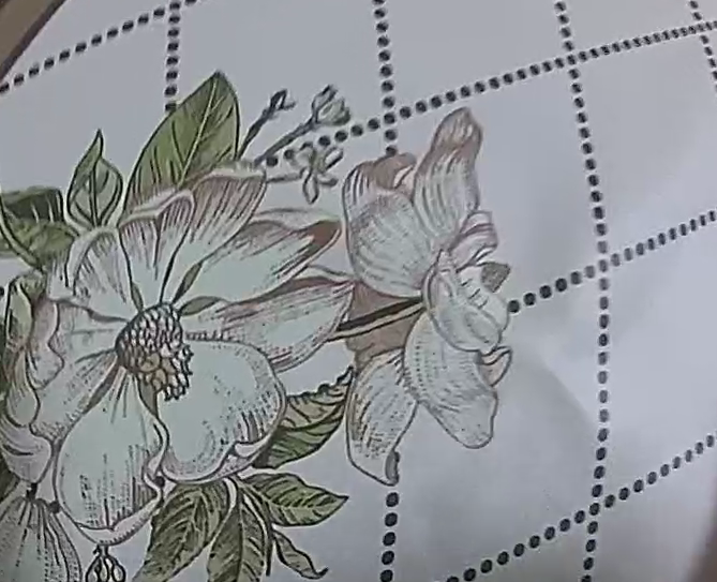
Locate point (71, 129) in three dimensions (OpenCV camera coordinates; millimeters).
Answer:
(-76, -47, 166)

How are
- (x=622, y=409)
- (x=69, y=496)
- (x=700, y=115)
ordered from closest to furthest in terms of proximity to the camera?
(x=69, y=496), (x=622, y=409), (x=700, y=115)

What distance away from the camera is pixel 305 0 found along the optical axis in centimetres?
18.1

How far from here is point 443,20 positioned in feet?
0.608

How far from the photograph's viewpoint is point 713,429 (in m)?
0.175

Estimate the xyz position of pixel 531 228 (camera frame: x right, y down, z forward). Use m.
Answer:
(0.048, -0.018, 0.177)

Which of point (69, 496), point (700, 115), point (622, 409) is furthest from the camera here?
point (700, 115)

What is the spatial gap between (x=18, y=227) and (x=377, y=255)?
0.311ft

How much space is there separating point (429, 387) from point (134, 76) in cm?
11.5

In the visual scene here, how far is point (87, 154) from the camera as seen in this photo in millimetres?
165

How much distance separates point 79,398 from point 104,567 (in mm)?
44

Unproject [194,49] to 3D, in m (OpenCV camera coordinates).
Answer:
(-0.042, -0.070, 0.174)

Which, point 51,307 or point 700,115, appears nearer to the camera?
point 51,307

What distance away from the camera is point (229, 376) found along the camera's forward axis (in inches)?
6.27

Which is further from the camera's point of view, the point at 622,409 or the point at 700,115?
the point at 700,115

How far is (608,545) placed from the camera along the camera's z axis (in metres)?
0.165

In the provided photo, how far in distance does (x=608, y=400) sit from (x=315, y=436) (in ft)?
0.267

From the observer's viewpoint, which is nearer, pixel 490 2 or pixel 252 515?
pixel 252 515

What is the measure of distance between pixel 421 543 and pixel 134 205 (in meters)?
0.114

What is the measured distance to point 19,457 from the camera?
5.81 inches

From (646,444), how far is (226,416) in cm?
11.7

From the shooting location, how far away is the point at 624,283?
178 mm

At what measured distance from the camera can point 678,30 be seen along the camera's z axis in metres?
0.199
